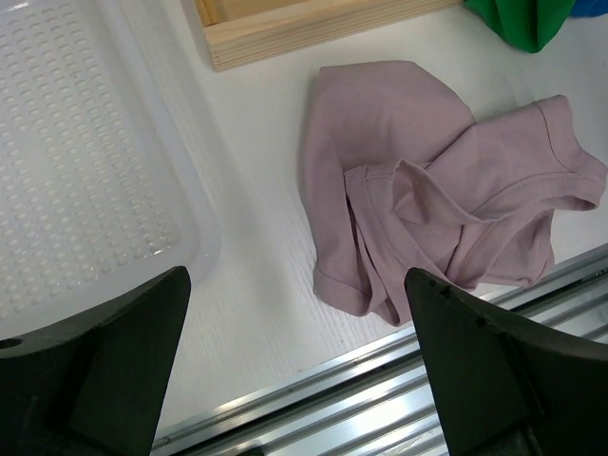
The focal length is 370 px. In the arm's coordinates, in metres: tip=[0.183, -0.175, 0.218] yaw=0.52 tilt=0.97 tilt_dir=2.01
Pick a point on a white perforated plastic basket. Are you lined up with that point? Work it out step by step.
White perforated plastic basket: pixel (104, 204)
Going straight down, the gripper lands at: (276, 273)
Offset right in the image ~ -0.160 m
Offset up in the image ~ 0.061 m
Image right, in the arm's axes = (cos(yaw), sin(yaw)) = (cos(0.52), sin(0.52)) = (0.868, 0.497)
Image up, in the arm's axes = (-sin(yaw), cos(yaw)) = (-0.497, 0.868)
Move = offset right * image right + offset up * image up = -0.160 * (0.868, 0.497) + 0.061 * (-0.497, 0.868) = (-0.169, -0.027) m
Target = tip + move = (0.183, -0.175) + (-0.169, -0.027) = (0.014, -0.202) m
Length of the move = sqrt((-0.169)**2 + (-0.027)**2) = 0.171 m
Lined up (within 0.02 m)? 0.171 >= 0.02, so no
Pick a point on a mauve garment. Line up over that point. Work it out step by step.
Mauve garment: pixel (414, 184)
Going straight down, the gripper lands at: (276, 273)
Offset right in the image ~ 0.121 m
Offset up in the image ~ 0.081 m
Image right, in the arm's axes = (cos(yaw), sin(yaw)) = (cos(0.52), sin(0.52)) = (0.868, 0.497)
Image up, in the arm's axes = (-sin(yaw), cos(yaw)) = (-0.497, 0.868)
Move = offset right * image right + offset up * image up = 0.121 * (0.868, 0.497) + 0.081 * (-0.497, 0.868) = (0.065, 0.130) m
Target = tip + move = (0.183, -0.175) + (0.065, 0.130) = (0.248, -0.045) m
Length of the move = sqrt(0.065**2 + 0.130**2) = 0.145 m
Lined up before moving (within 0.02 m)? 0.145 >= 0.02, so no
